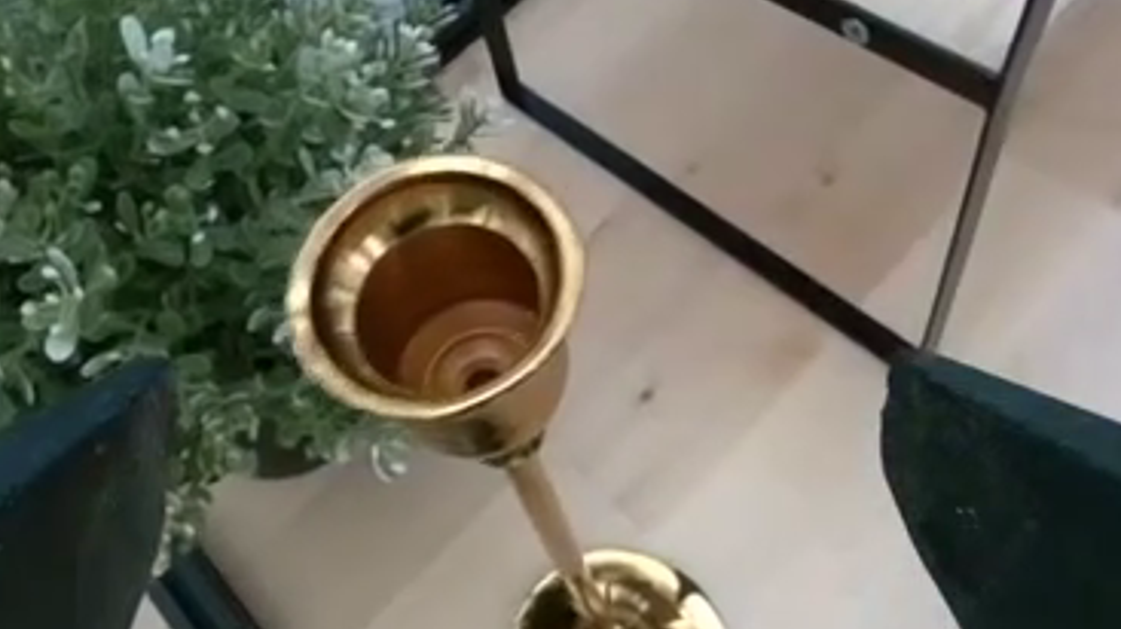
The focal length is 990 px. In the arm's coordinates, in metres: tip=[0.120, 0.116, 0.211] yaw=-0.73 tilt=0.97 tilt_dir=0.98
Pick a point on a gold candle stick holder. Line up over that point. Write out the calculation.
Gold candle stick holder: pixel (435, 279)
Spot straight below the gripper: (517, 383)
Offset right in the image ≈ -0.010 m
Offset up in the image ≈ 0.017 m
Image right, in the arm's axes = (cos(yaw), sin(yaw)) = (cos(-0.73), sin(-0.73)) = (0.745, -0.667)
Image up, in the arm's axes = (-sin(yaw), cos(yaw)) = (0.667, 0.745)
Move = offset right × image right + offset up × image up = -0.010 × (0.745, -0.667) + 0.017 × (0.667, 0.745) = (0.004, 0.019) m
Target = tip + move = (0.120, 0.116) + (0.004, 0.019) = (0.124, 0.135) m
Length of the move = √(0.004² + 0.019²) = 0.019 m
Lined up to begin with (within 0.02 m)? 0.019 < 0.02, so yes
